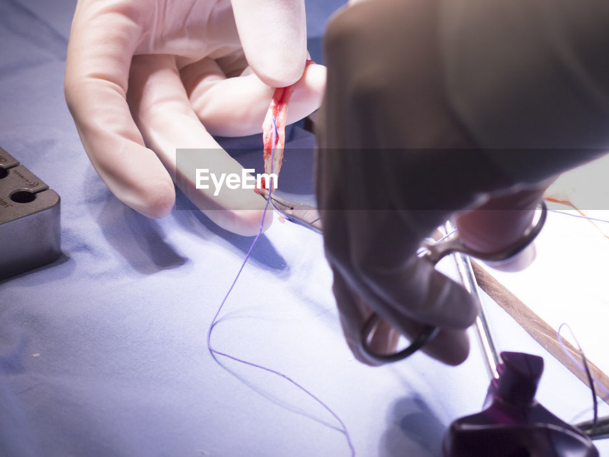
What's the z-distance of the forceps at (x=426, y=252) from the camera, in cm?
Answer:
49.4 cm.
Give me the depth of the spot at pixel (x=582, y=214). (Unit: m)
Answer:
0.685 m.
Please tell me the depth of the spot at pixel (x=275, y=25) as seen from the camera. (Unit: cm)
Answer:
61.2 cm.
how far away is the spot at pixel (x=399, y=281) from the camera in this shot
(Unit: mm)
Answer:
440 mm.
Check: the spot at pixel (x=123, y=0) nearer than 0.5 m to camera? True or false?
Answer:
False.
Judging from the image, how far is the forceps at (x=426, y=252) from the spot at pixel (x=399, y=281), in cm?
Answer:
5.6 cm.
